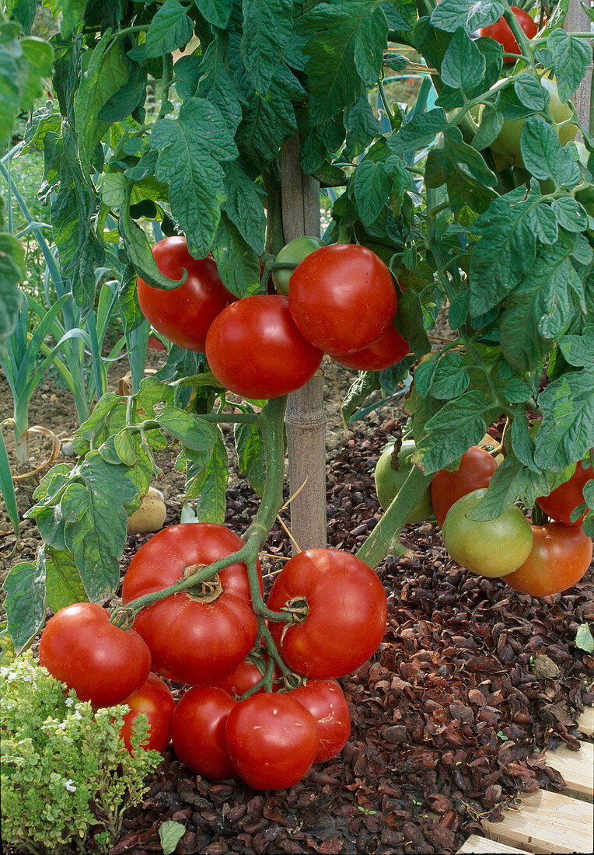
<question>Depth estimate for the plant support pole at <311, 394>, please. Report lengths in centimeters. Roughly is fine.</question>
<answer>88 centimeters</answer>
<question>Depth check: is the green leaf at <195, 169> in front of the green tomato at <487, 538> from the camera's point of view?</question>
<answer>yes</answer>
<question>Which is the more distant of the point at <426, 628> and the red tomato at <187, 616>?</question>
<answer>the point at <426, 628></answer>
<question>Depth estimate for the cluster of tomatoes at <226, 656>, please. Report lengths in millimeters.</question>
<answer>781 millimeters</answer>
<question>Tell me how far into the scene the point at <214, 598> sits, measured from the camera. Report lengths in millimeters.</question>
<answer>790 millimeters</answer>
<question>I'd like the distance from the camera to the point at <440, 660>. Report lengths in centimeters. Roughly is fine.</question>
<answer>96 centimeters</answer>
